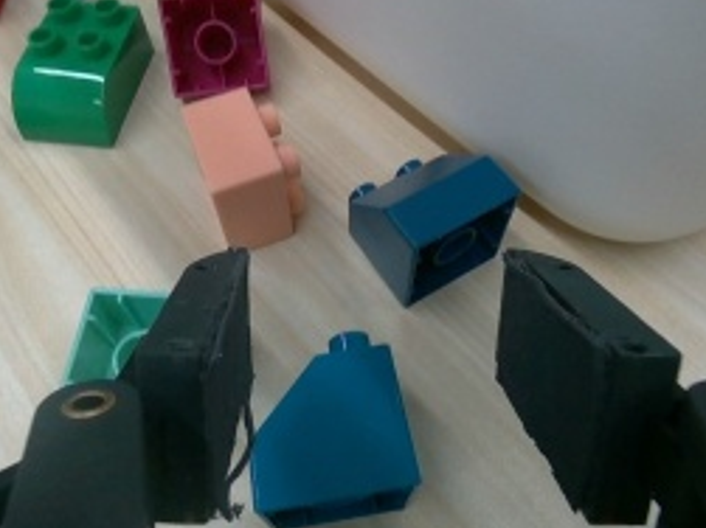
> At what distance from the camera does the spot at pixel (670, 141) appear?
Somewhere near 128 millimeters.
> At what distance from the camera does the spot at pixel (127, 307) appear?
Somewhere near 145 millimeters.
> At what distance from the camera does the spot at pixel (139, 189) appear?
Somewhere near 186 millimeters.
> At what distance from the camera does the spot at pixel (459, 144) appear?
Somewhere near 182 millimeters.
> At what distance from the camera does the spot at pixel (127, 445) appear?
Somewhere near 59 millimeters.
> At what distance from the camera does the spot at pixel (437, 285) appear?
Somewhere near 168 millimeters.
